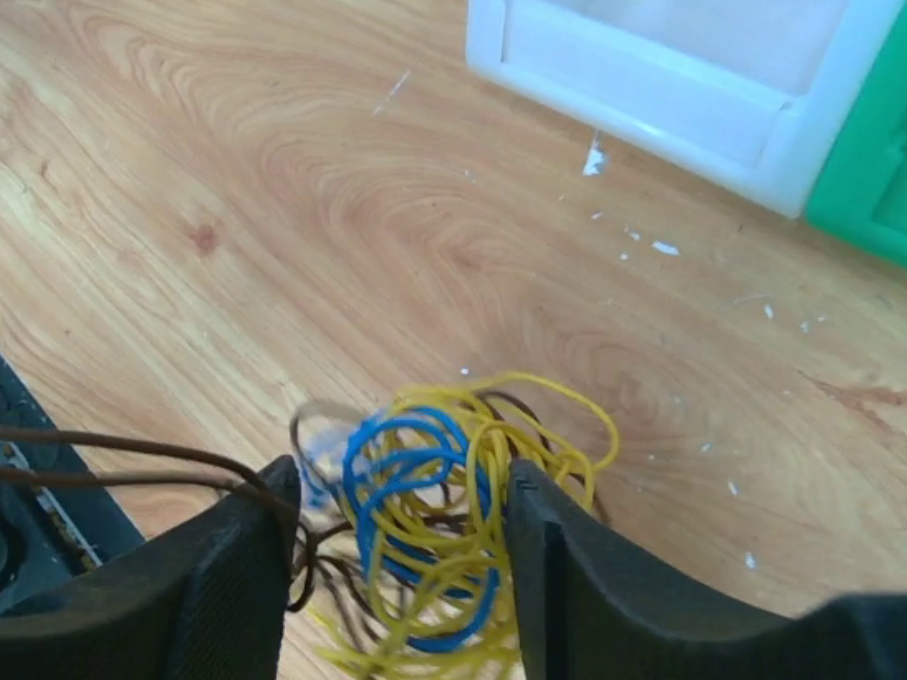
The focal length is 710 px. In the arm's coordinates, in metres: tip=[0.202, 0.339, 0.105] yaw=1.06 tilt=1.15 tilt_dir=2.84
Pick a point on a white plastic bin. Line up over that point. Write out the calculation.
White plastic bin: pixel (715, 75)
Going straight down, the gripper lands at: (438, 485)
Error right in the image ≈ 0.068 m
Error up in the image ≈ 0.110 m
Image right, in the arm's axes = (cos(yaw), sin(yaw)) = (cos(1.06), sin(1.06)) = (0.489, 0.872)
Image up, in the arm's axes = (-sin(yaw), cos(yaw)) = (-0.872, 0.489)
Move = error right × image right + error up × image up = 0.068 × (0.489, 0.872) + 0.110 × (-0.872, 0.489) = (-0.063, 0.113) m
New position = tip + move = (0.202, 0.339) + (-0.063, 0.113) = (0.139, 0.452) m
Distance to move = √((-0.063)² + 0.113²) = 0.129 m
Already lined up (within 0.02 m)? 0.129 ≥ 0.02, so no
